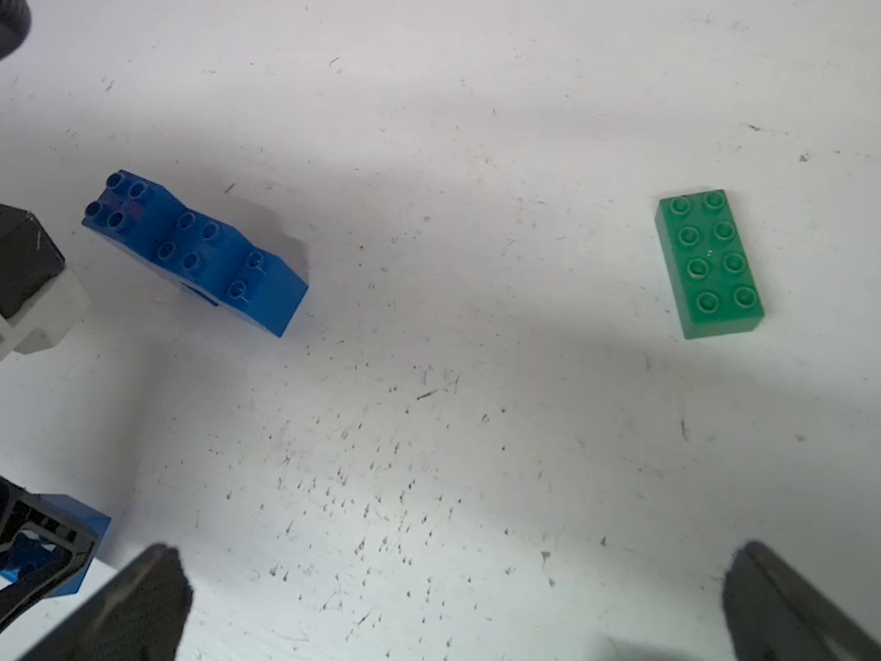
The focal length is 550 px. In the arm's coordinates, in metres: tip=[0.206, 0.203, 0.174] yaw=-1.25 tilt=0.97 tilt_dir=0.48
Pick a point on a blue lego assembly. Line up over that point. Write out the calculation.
Blue lego assembly: at (199, 254)
Going straight down, the gripper lands at: (542, 574)
Error right in the image ≈ -0.150 m
Error up in the image ≈ 0.125 m
Image right, in the arm's axes = (cos(yaw), sin(yaw)) = (cos(-1.25), sin(-1.25)) = (0.315, -0.949)
Image up, in the arm's axes = (-sin(yaw), cos(yaw)) = (0.949, 0.315)
Move = error right × image right + error up × image up = -0.150 × (0.315, -0.949) + 0.125 × (0.949, 0.315) = (0.071, 0.182) m
Goal = tip + move = (0.206, 0.203) + (0.071, 0.182) = (0.277, 0.385) m
Distance to move = √(0.071² + 0.182²) = 0.195 m
Lined up to begin with (within 0.02 m)? 0.195 ≥ 0.02, so no
